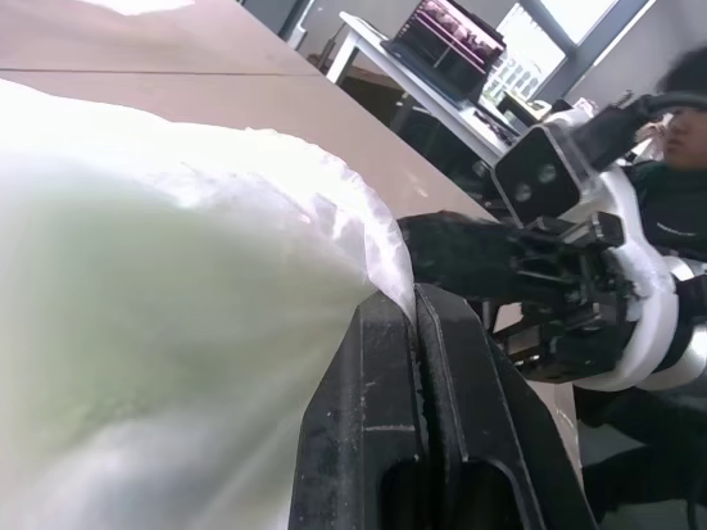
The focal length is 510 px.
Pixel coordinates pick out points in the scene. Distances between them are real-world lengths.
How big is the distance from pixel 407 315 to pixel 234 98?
36.0cm

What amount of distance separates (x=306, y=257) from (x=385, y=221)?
0.017 meters

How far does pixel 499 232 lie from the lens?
0.166 m

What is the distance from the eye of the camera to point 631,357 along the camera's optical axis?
0.606 ft

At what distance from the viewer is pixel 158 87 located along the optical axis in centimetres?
33.5

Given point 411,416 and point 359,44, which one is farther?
point 359,44

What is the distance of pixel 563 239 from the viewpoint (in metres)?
0.178

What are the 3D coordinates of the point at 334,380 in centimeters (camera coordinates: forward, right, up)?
(6.8, -0.3, -1.6)

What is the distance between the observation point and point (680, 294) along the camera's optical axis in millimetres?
192

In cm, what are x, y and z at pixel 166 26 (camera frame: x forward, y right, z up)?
(41.6, -15.3, 19.6)

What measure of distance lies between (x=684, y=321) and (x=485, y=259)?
9.7cm

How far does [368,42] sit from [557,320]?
126.1 cm

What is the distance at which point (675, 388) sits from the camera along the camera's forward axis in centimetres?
21.7

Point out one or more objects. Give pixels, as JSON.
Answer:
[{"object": "bag", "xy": [140, 289]}]

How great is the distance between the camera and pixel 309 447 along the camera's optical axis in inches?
2.40

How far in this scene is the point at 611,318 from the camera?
7.01 inches

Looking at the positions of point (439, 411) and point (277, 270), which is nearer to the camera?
point (439, 411)

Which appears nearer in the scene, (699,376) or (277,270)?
(277,270)
